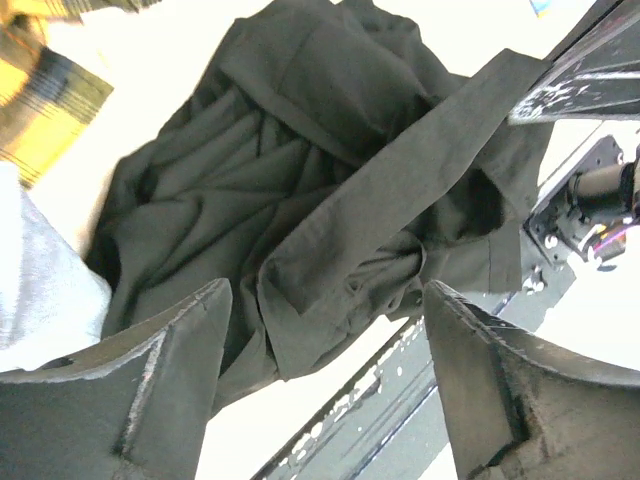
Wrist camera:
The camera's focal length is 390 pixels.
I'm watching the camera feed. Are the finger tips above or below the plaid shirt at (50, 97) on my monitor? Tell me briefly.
In the photo, the finger tips are below the plaid shirt at (50, 97).

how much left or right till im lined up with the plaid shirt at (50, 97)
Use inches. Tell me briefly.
7.7 inches left, approximately.

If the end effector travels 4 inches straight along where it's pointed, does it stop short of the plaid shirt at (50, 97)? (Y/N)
Y.

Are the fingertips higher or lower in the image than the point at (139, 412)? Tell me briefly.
In the image, the fingertips appear higher than the point at (139, 412).

